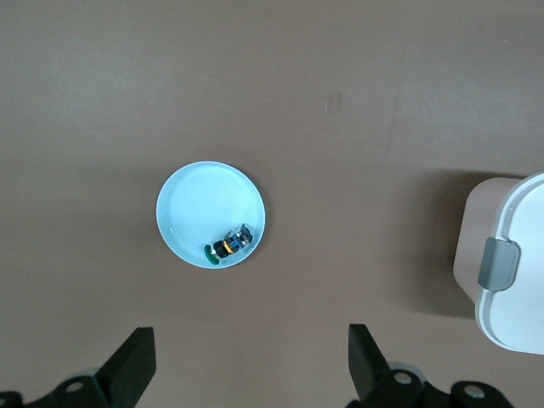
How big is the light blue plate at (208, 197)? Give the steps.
Actual size ≈ 18.5 cm
Edges: (156, 215), (264, 215)
Size in pixels = 264 − 156 = 108 px
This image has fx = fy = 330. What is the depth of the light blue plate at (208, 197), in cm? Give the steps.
Distance from the camera = focal length × actual size ÷ size in pixels = 330 × 18.5 ÷ 108 = 56.5 cm
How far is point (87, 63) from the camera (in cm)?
52.7
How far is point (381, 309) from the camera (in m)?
0.583
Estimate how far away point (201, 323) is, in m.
0.613
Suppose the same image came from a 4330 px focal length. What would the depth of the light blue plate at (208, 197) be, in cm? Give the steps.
Distance from the camera = focal length × actual size ÷ size in pixels = 4330 × 18.5 ÷ 108 = 741.7 cm
